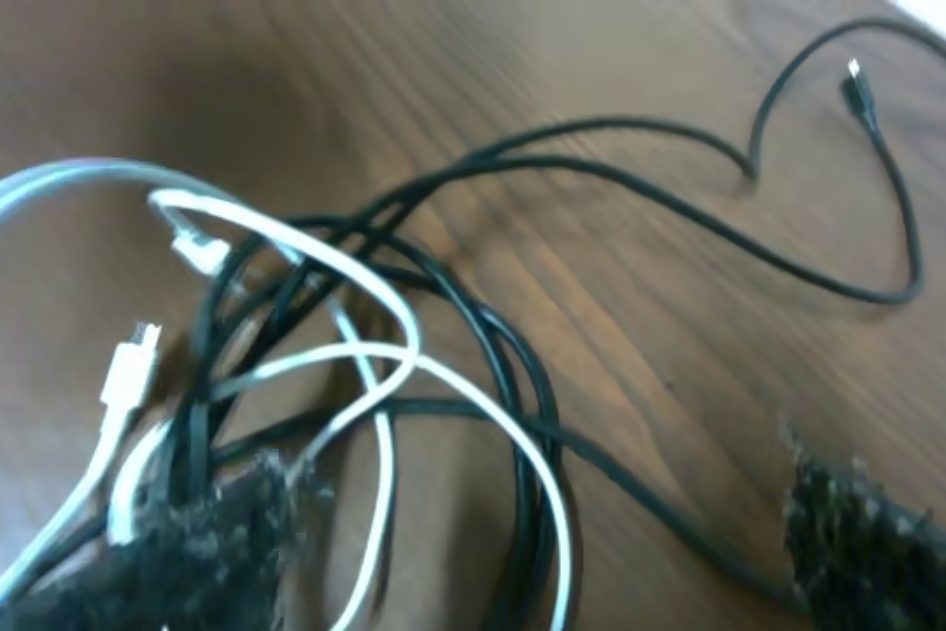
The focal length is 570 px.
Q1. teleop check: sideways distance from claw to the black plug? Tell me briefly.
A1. For the black plug: 17.3cm to the right.

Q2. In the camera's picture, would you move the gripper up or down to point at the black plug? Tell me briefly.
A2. Up from the camera's view.

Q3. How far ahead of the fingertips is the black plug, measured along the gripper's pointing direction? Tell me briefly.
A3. Estimated 25.0cm.

